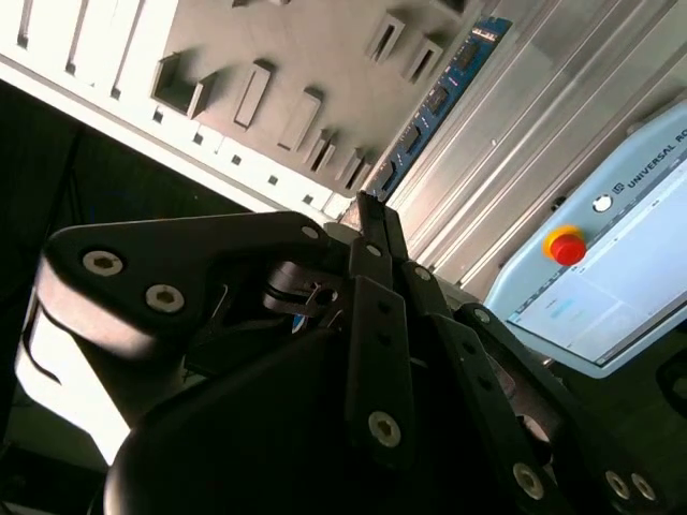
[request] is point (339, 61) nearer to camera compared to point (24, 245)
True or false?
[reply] true
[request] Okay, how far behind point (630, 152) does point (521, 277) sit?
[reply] 7.2 centimetres
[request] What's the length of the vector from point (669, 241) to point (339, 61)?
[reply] 36.5 centimetres
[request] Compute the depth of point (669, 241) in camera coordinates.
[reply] 41.7 centimetres
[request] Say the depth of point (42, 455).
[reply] 187.4 centimetres
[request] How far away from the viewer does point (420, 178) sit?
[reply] 41.7 centimetres
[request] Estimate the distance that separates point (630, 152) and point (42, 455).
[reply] 240.2 centimetres
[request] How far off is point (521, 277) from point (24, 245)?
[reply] 156.4 centimetres
